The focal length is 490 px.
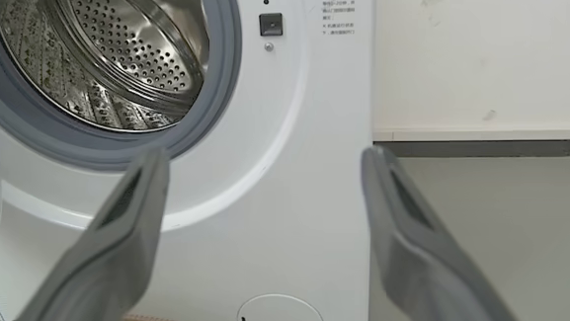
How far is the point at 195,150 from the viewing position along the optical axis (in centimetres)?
55.2

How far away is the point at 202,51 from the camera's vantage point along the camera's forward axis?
2.860ft

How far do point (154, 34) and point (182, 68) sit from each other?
0.080m

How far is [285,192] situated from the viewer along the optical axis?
0.542 metres

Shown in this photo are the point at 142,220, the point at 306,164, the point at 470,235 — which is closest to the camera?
the point at 142,220

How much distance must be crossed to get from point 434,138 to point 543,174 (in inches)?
9.31

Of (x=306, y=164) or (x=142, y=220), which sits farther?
(x=306, y=164)

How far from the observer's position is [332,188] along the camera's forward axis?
1.754ft

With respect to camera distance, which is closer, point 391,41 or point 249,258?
point 249,258

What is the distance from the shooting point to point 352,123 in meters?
0.493

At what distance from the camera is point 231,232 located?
0.581m

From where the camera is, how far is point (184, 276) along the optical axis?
62.6cm

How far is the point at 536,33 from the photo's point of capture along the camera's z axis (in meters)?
1.004

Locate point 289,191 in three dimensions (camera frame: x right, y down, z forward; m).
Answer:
(0.005, 0.032, 0.542)

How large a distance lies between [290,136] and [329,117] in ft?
0.150

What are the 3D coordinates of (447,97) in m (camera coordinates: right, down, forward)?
(0.360, -0.143, 1.096)

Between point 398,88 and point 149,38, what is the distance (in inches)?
21.78

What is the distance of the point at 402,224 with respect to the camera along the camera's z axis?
8.8cm

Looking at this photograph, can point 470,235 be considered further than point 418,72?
No

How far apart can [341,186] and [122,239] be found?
45.8 cm

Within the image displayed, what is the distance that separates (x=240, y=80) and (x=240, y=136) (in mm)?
65

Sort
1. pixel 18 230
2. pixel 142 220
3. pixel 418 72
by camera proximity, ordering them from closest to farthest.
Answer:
pixel 142 220
pixel 18 230
pixel 418 72

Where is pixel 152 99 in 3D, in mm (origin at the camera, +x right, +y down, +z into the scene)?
(-255, -120, 923)
